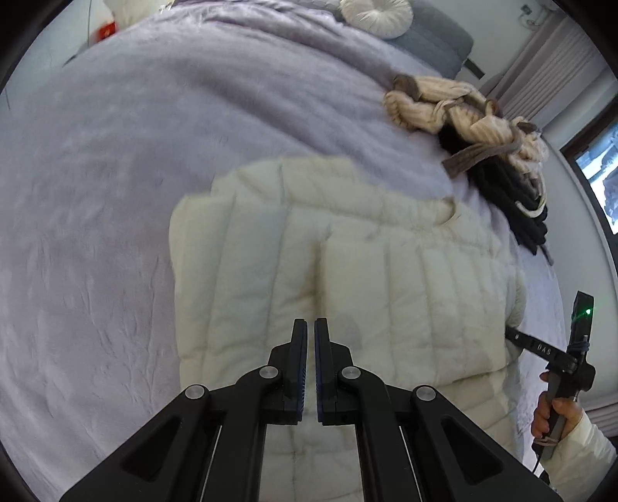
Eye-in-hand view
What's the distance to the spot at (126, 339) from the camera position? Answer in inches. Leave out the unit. 5.3
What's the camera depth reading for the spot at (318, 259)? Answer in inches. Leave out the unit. 7.2
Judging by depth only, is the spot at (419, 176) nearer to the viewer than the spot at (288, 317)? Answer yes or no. No
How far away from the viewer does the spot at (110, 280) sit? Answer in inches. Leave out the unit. 5.7
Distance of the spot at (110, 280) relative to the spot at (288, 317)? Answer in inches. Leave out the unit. 6.0
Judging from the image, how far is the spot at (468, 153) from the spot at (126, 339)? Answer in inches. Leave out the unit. 23.2
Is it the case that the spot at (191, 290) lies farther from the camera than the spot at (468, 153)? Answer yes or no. No
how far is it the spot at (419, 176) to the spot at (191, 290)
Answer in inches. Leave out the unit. 14.7
